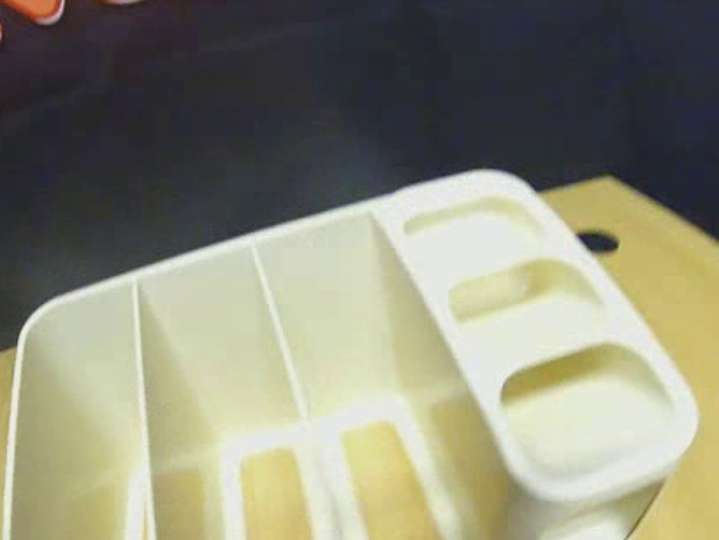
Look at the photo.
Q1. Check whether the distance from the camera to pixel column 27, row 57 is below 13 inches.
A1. no

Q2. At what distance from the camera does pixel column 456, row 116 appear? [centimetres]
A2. Roughly 58.3 centimetres from the viewpoint.

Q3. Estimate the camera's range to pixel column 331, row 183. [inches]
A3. It's 23.5 inches away.

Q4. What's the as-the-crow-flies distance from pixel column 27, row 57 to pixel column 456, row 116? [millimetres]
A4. approx 424 millimetres

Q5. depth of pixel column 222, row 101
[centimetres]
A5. 50.4 centimetres, roughly.

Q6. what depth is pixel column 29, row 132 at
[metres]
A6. I'd estimate 0.461 metres.

